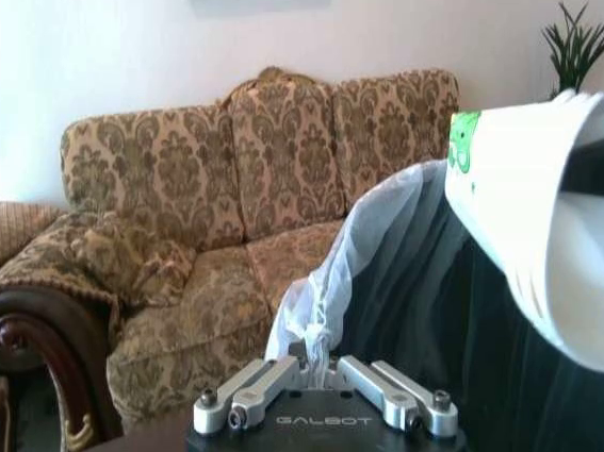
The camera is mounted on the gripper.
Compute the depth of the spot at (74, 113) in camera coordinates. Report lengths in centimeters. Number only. 169.0
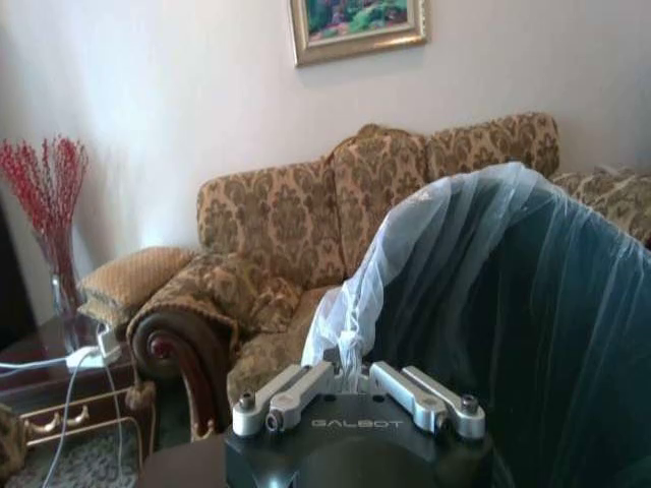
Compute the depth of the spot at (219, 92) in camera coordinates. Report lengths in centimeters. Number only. 195.7
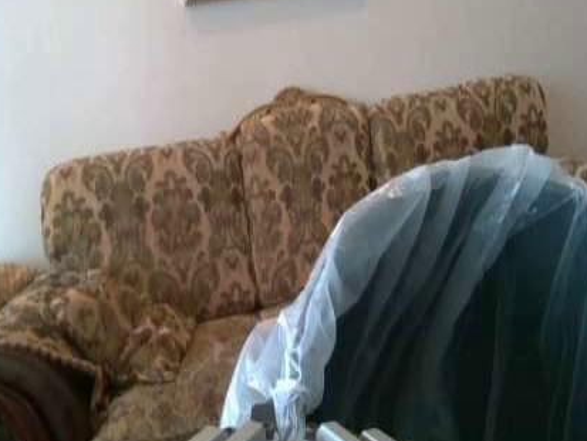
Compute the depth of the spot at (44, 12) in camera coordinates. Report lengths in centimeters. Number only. 183.1
